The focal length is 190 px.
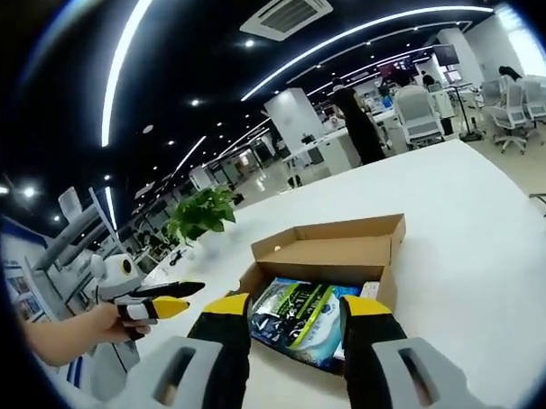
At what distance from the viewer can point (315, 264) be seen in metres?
0.293

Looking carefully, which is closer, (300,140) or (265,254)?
(265,254)

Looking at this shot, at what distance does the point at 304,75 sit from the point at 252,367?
5.853m

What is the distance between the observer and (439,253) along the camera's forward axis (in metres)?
0.235

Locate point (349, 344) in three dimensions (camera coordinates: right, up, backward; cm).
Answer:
(3.3, -6.4, -6.4)

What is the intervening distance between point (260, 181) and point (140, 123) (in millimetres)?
3657

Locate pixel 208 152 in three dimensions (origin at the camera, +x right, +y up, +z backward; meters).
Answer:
(-2.007, 1.611, -5.524)

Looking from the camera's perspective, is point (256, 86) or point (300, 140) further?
point (300, 140)

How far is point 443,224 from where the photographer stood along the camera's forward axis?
0.903 feet

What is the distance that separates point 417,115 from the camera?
1.469m

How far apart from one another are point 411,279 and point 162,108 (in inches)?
152.63

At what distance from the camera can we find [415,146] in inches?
70.36

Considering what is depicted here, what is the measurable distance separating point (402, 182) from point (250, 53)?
11.291 feet

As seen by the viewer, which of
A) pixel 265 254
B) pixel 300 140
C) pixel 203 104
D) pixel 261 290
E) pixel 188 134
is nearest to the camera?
pixel 261 290

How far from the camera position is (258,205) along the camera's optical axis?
1.316 metres

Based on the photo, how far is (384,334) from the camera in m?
0.059

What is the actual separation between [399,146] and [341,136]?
0.961 meters

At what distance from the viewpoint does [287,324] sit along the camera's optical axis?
9.37 inches

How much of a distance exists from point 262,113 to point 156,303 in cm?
622.0

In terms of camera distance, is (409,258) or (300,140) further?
(300,140)

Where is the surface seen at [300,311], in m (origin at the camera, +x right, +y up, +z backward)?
(0.039, -0.158, -0.247)

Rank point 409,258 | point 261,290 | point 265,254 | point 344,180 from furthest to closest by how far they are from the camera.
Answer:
point 344,180, point 265,254, point 261,290, point 409,258

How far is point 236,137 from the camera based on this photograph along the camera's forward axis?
5750 mm
